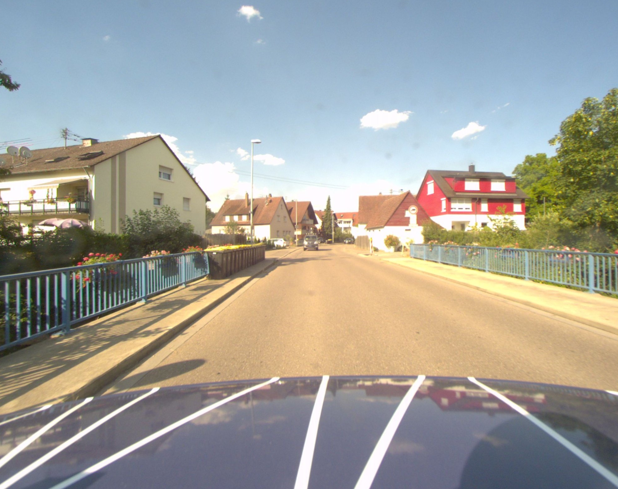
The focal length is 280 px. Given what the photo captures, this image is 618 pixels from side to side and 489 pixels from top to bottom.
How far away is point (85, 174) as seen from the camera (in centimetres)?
2195

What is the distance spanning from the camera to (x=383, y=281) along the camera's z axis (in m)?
10.3

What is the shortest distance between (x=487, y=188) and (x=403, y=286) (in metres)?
32.1

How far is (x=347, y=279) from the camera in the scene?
35.0 ft

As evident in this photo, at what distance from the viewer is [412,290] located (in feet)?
27.8

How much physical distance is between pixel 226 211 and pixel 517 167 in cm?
5550

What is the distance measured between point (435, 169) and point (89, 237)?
3652cm

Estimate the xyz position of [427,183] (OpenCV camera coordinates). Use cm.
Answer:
(1640, -839, 3747)

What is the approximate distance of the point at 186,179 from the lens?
30378mm

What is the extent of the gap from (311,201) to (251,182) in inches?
2181

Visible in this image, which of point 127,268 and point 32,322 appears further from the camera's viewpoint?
point 127,268

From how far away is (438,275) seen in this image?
439 inches

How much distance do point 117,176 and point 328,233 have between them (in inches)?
2262

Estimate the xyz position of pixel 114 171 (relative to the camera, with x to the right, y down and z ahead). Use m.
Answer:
(-15.18, -5.78, 23.14)

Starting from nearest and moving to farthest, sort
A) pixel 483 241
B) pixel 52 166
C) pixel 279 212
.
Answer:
pixel 483 241
pixel 52 166
pixel 279 212

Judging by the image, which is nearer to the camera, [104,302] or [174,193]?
[104,302]

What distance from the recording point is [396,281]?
10.3 meters

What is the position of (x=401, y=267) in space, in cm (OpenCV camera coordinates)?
(505, 122, 1493)

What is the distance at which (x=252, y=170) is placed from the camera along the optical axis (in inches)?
761

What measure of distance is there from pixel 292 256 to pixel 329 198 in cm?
5519

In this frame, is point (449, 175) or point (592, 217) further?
point (449, 175)

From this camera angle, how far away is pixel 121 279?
5938mm

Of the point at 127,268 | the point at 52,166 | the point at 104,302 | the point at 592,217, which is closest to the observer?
the point at 104,302
